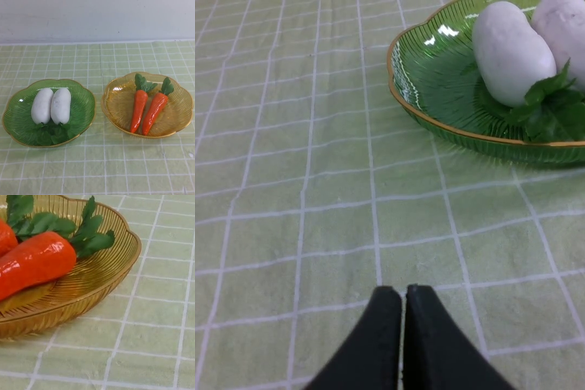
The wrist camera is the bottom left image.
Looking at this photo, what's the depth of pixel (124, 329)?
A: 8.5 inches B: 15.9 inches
B
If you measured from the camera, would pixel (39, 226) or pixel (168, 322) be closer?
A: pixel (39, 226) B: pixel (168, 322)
B
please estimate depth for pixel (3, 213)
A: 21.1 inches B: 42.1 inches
A
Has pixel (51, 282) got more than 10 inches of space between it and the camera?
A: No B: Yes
B
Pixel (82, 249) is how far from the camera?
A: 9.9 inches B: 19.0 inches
B
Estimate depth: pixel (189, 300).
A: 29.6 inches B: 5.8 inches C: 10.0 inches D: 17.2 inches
D
